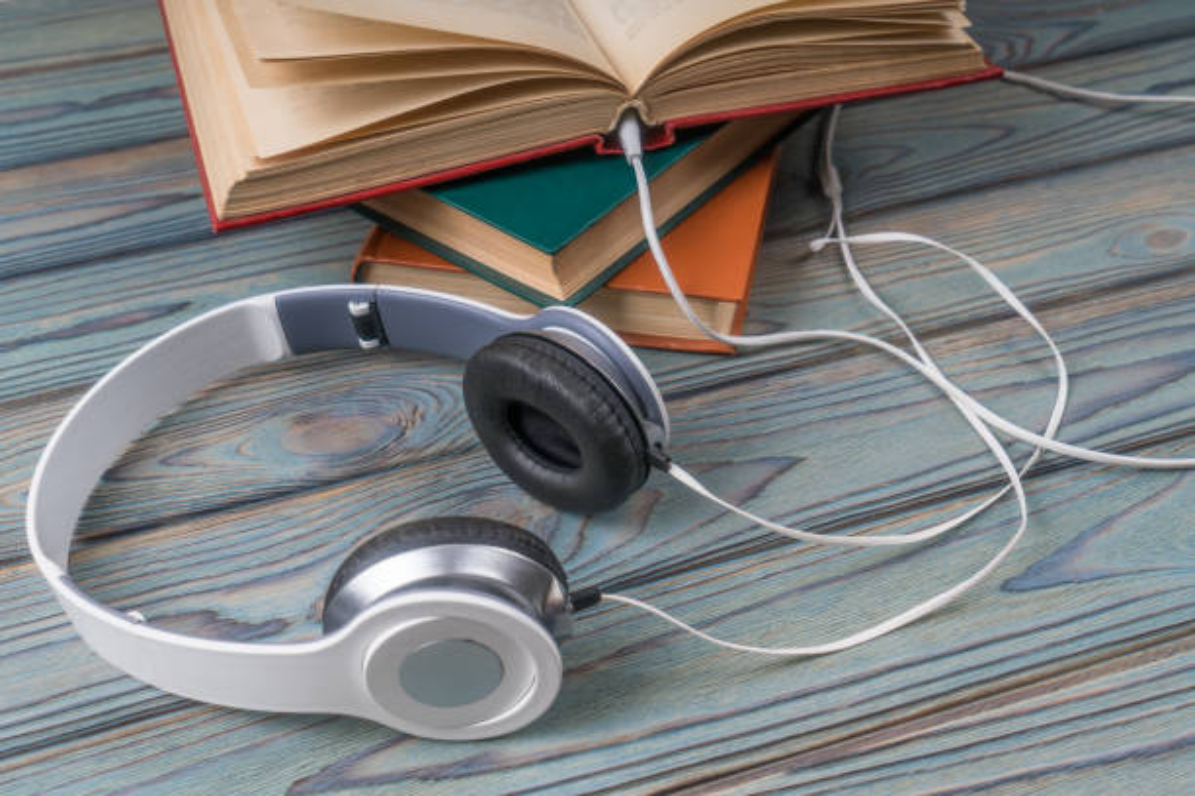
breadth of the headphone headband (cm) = 15
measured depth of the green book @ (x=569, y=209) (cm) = 55
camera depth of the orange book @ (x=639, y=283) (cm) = 56
